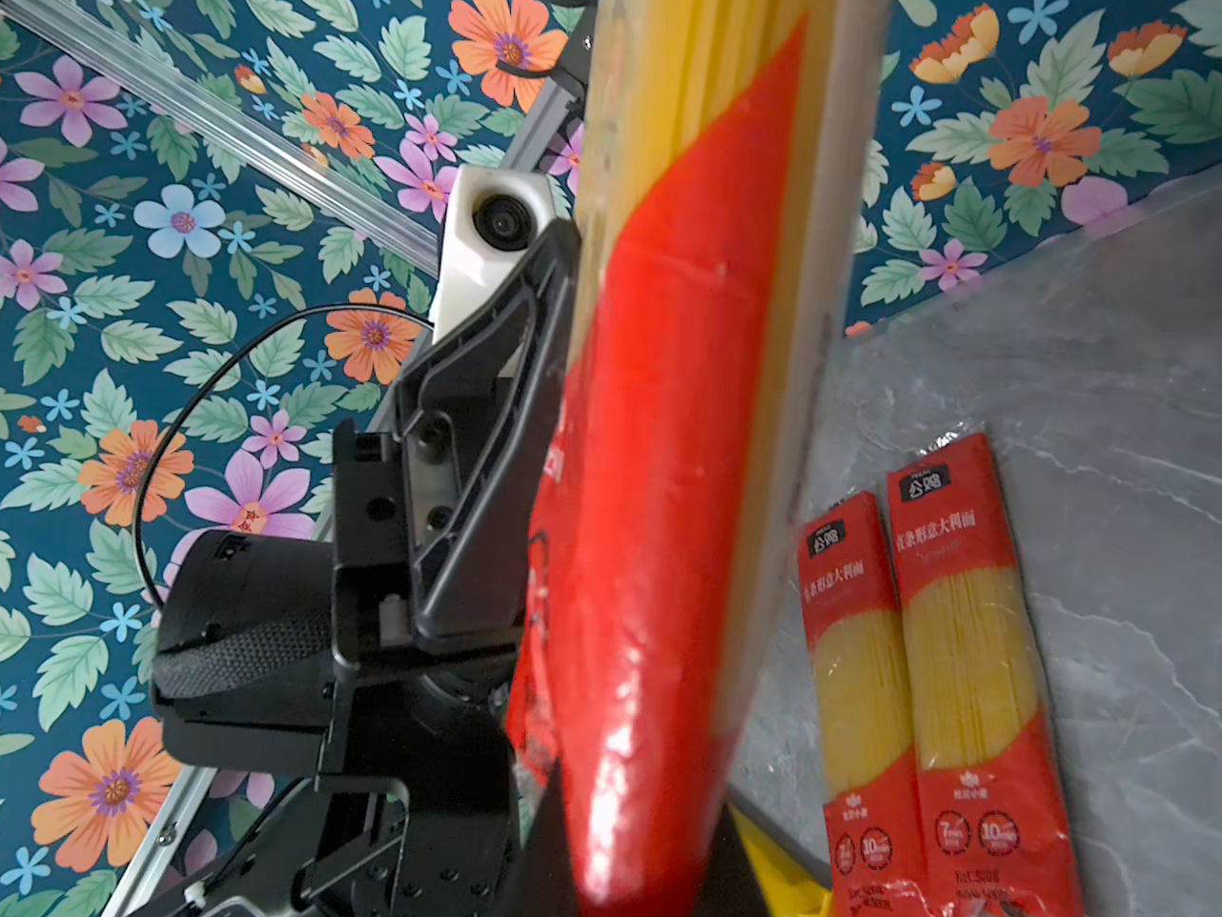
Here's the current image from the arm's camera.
What's the actual width across the red pack at [996, 817] (m)?
0.078

